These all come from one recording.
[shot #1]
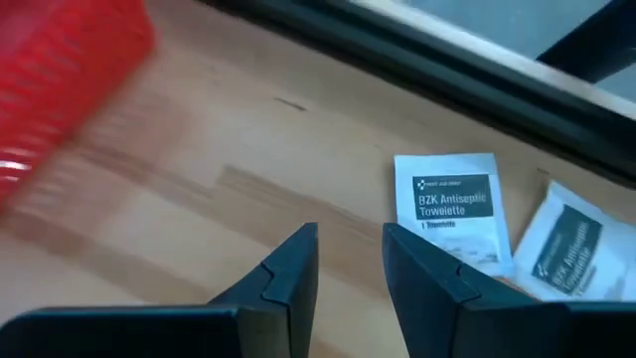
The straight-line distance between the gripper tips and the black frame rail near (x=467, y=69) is 94mm.
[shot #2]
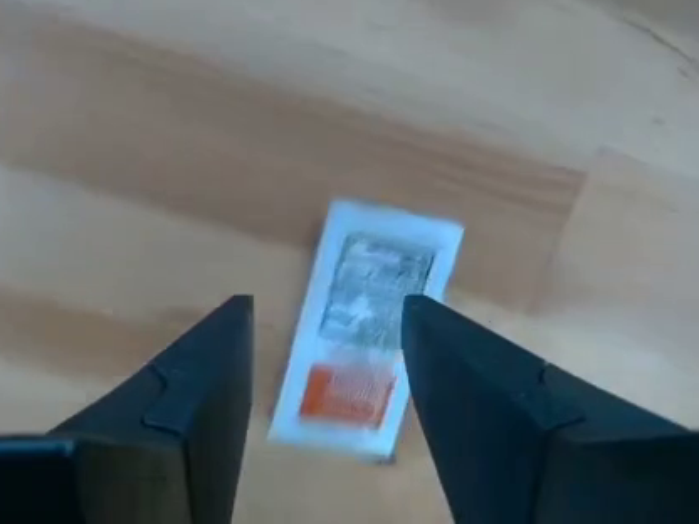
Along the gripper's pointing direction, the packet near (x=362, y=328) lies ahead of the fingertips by 24mm.
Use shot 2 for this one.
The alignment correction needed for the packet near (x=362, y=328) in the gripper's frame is 9mm right and 18mm down.
